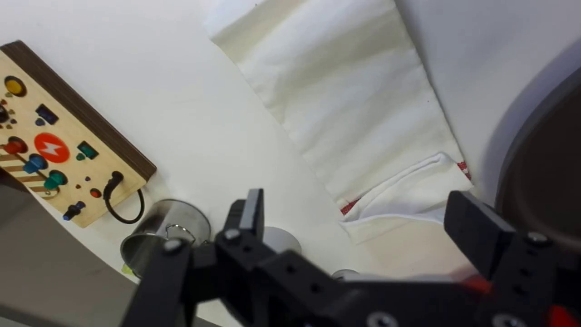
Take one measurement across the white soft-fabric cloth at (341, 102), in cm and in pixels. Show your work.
Physical size ≈ 14.3 cm
Edges: (291, 139), (415, 51)
Size in pixels = √((415 − 291)² + (139 − 51)²) = 152 px
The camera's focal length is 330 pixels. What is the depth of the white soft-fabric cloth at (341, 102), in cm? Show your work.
Depth = focal length × physical size ÷ size in pixels = 330 × 14.3 ÷ 152 = 31.0 cm
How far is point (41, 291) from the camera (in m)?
1.205
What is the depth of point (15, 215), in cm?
131.8
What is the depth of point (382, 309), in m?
0.076
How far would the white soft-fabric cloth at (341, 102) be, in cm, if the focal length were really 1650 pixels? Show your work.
Depth = focal length × physical size ÷ size in pixels = 1650 × 14.3 ÷ 152 = 155.2 cm
